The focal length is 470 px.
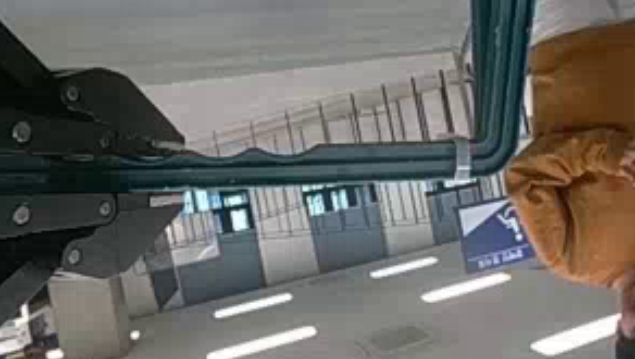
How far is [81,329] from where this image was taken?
606.9 centimetres

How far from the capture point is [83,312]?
6.104m

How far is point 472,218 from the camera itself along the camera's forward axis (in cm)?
380.5

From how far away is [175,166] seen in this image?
6.79 inches

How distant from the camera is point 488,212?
381.1cm
